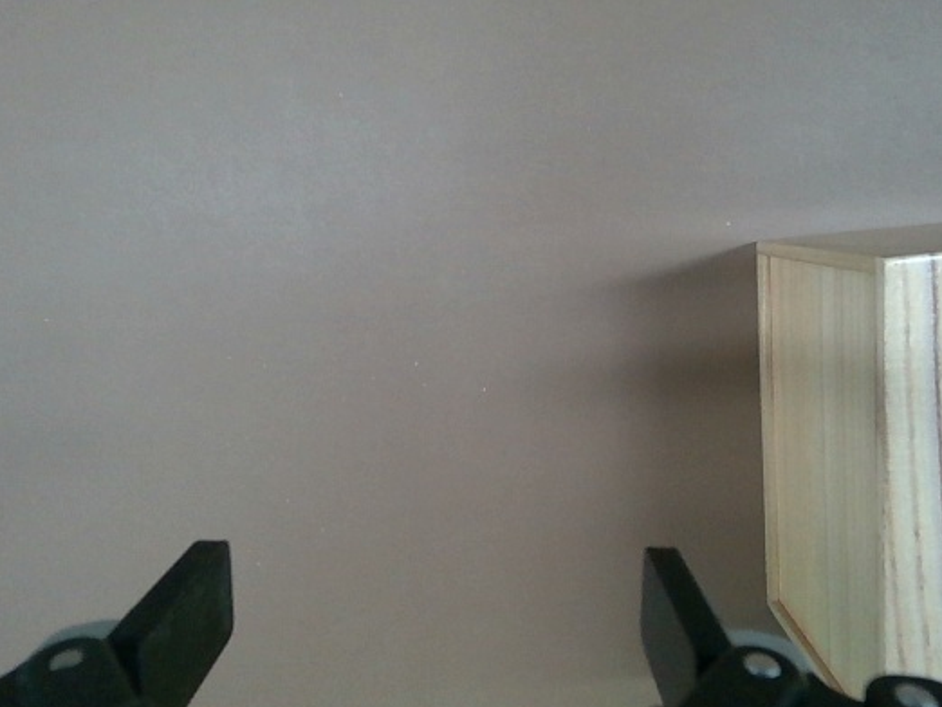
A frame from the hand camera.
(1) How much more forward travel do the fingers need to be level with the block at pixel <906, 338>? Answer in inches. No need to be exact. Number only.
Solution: 10
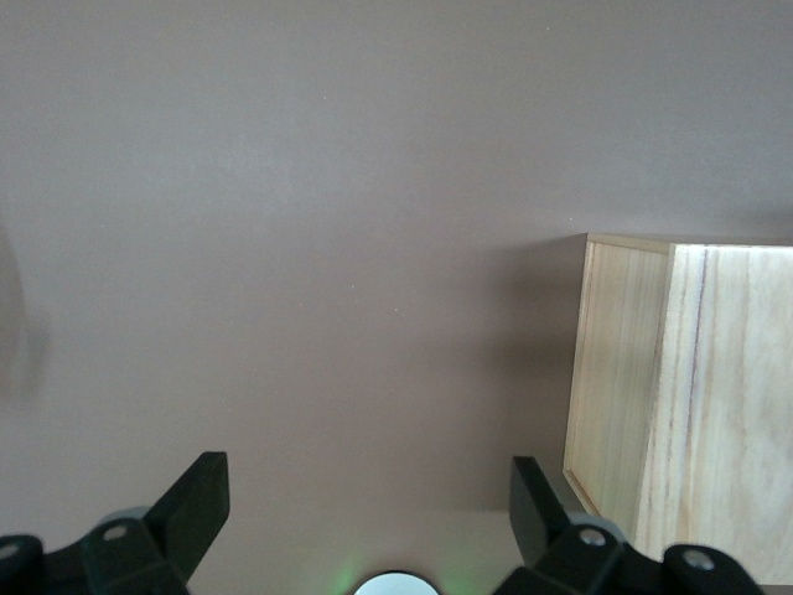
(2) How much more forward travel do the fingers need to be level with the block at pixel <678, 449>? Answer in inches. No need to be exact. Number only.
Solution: 11
